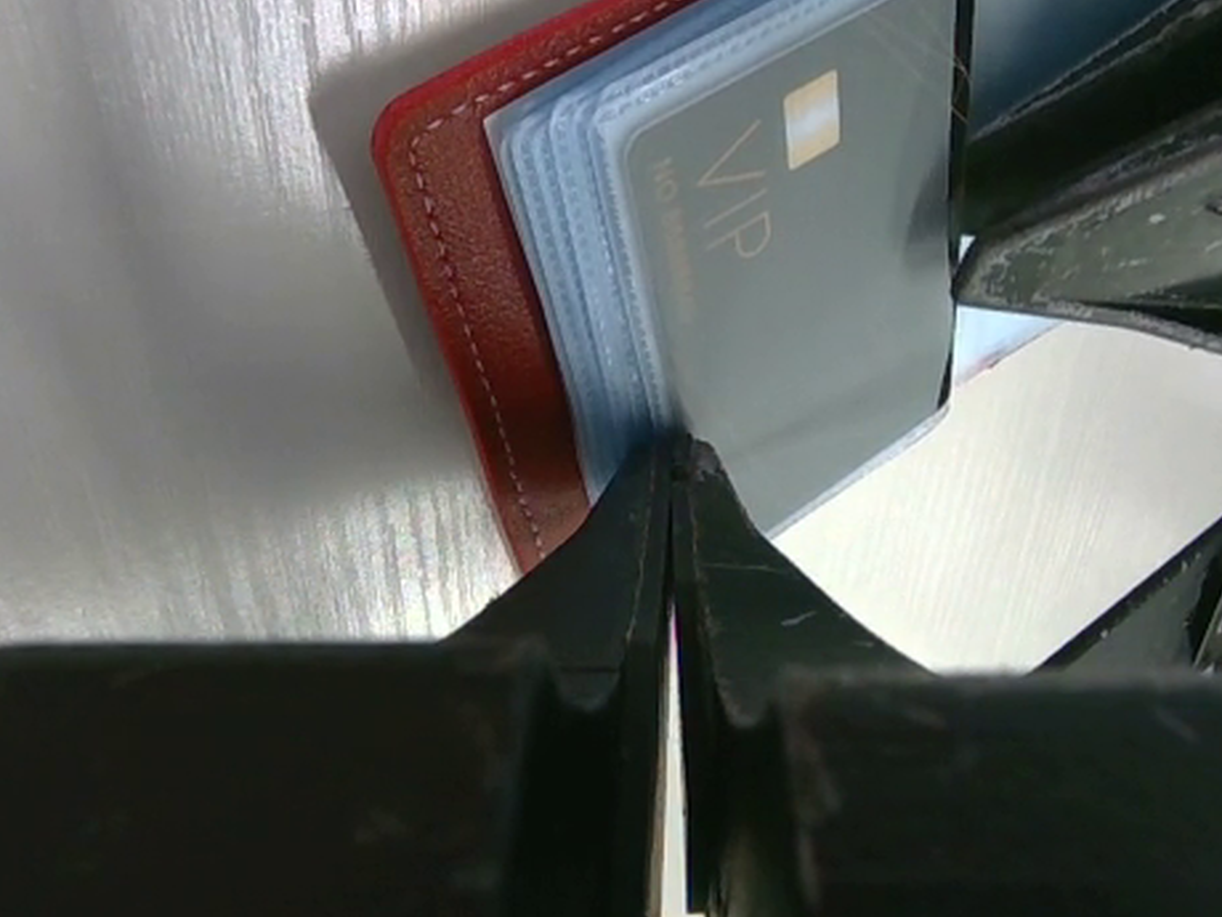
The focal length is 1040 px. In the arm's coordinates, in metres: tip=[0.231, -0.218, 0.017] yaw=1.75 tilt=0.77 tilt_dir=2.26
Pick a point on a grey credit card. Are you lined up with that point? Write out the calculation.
Grey credit card: at (790, 211)
Going straight down, the gripper lands at: (631, 438)
Gap right in the image ~ 0.016 m
Gap up in the image ~ 0.037 m
Image right, in the arm's axes = (cos(yaw), sin(yaw)) = (cos(1.75), sin(1.75)) = (-0.178, 0.984)
Image up, in the arm's axes = (-sin(yaw), cos(yaw)) = (-0.984, -0.178)
Move = gap right * image right + gap up * image up = 0.016 * (-0.178, 0.984) + 0.037 * (-0.984, -0.178) = (-0.039, 0.009) m
Goal = tip + move = (0.231, -0.218) + (-0.039, 0.009) = (0.192, -0.209) m
Length of the move = sqrt((-0.039)**2 + 0.009**2) = 0.040 m
Lined up (within 0.02 m)? 0.040 >= 0.02, so no
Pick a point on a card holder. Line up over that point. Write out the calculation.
Card holder: at (434, 160)
Going straight down, the gripper lands at: (631, 438)
Gap right in the image ~ -0.029 m
Gap up in the image ~ 0.052 m
Image right, in the arm's axes = (cos(yaw), sin(yaw)) = (cos(1.75), sin(1.75)) = (-0.178, 0.984)
Image up, in the arm's axes = (-sin(yaw), cos(yaw)) = (-0.984, -0.178)
Move = gap right * image right + gap up * image up = -0.029 * (-0.178, 0.984) + 0.052 * (-0.984, -0.178) = (-0.046, -0.038) m
Goal = tip + move = (0.231, -0.218) + (-0.046, -0.038) = (0.185, -0.256) m
Length of the move = sqrt((-0.046)**2 + (-0.038)**2) = 0.060 m
Lined up already (within 0.02 m)? 0.060 >= 0.02, so no
